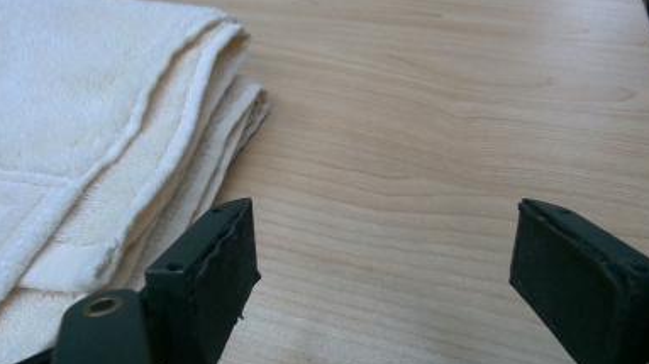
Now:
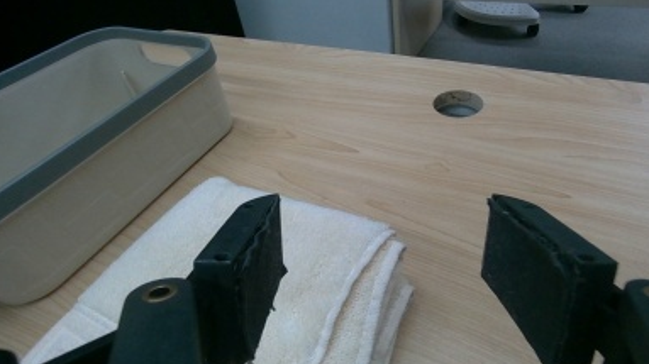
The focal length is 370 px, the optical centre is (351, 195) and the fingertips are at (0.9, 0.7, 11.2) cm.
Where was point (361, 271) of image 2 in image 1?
[184, 46]
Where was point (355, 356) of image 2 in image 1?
[175, 130]
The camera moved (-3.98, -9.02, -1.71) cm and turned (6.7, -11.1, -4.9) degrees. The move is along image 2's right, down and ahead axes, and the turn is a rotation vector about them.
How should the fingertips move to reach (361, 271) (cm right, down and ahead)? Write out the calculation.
Same point in image 1: (184, 46)
Lens distortion: small
With the camera's turn undone = (184, 46) rotated by (-6.7, 11.1, 4.9) degrees = (279, 92)
Disparity in y = 92 - 271 = -179 px
Pixels from centre = 92 - 195 = -103 px
Depth = (focal length * move down - pixels from centre * move ahead) / disparity = (370 * (-9.02) - (-103) * (-1.71)) / (-179) = (-3337.4 - 176.13) / (-179) = -3513.53 / (-179) = 19.6 cm
Right of the camera = (x - centre x) * depth / focal length = (361 - 351) * 19.6 / 370 = 0.5 cm
Down from the camera = (y - centre y) * depth / focal length = (271 - 195) * 19.6 / 370 = 4.0 cm
Offset = (right, down, depth) - fingertips = (0.5, 4.0, 19.6) - (0.9, 0.7, 11.2) = (-0.4, 3.3, 8.4) cm
Between the fingers? no
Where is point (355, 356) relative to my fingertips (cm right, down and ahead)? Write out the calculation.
Same point in image 1: (175, 130)
Lens distortion: small
With the camera's turn undone = (175, 130) rotated by (-6.7, 11.1, 4.9) degrees = (262, 166)
Disparity in y = 166 - 356 = -190 px
Pixels from centre = 166 - 195 = -29 px
Depth = (focal length * move down - pixels from centre * move ahead) / disparity = (370 * (-9.02) - (-29) * (-1.71)) / (-190) = (-3337.4 - 49.59) / (-190) = -3386.99 / (-190) = 17.8 cm
Right of the camera = (x - centre x) * depth / focal length = (355 - 351) * 17.8 / 370 = 0.2 cm
Down from the camera = (y - centre y) * depth / focal length = (356 - 195) * 17.8 / 370 = 7.7 cm
Offset = (right, down, depth) - fingertips = (0.2, 7.7, 17.8) - (0.9, 0.7, 11.2) = (-0.7, 7.0, 6.6) cm
Between the fingers? no
